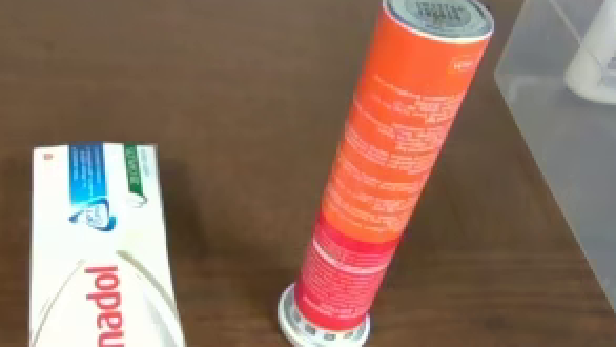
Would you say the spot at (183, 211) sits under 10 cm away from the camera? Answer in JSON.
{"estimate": false}
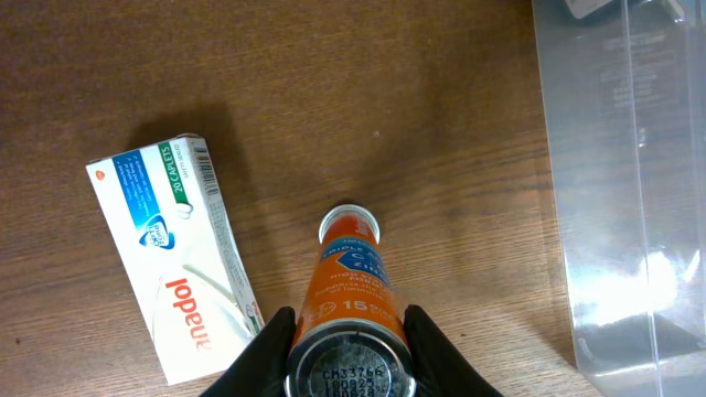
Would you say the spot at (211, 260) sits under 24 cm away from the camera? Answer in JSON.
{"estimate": true}
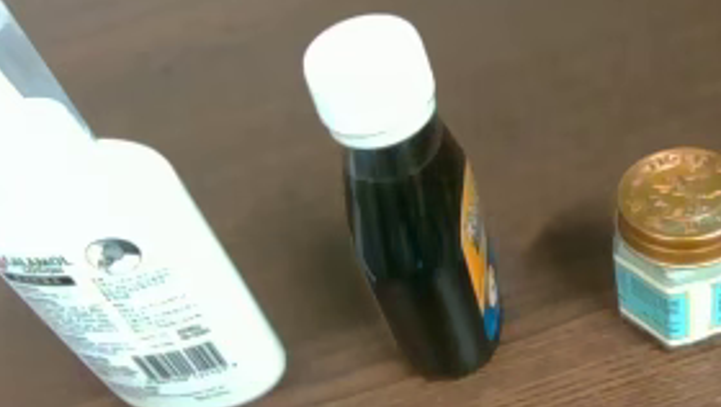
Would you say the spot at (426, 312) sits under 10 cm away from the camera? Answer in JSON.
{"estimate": false}
